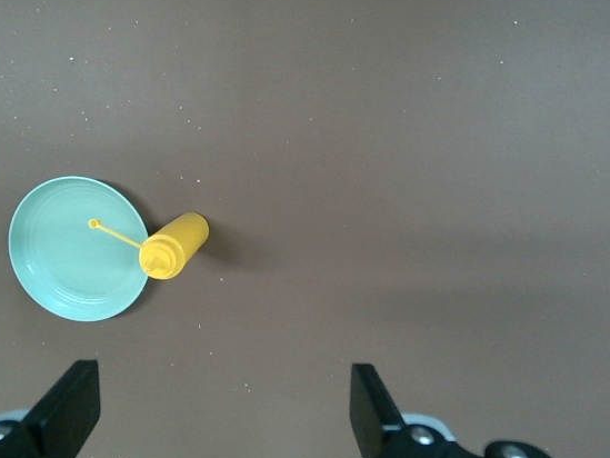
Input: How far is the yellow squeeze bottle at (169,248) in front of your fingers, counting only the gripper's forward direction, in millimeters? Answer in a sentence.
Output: Along the gripper's pointing direction, the yellow squeeze bottle at (169,248) lies ahead of the fingertips by 268 mm.
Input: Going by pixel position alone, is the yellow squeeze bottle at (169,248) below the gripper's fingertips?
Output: No.
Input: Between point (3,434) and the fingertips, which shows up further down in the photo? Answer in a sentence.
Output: Point (3,434) is further down in the photo.
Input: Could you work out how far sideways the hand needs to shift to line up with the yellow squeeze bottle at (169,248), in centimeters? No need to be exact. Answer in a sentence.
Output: The arm's lateral step to align the jaws with the yellow squeeze bottle at (169,248) is 7 cm left.
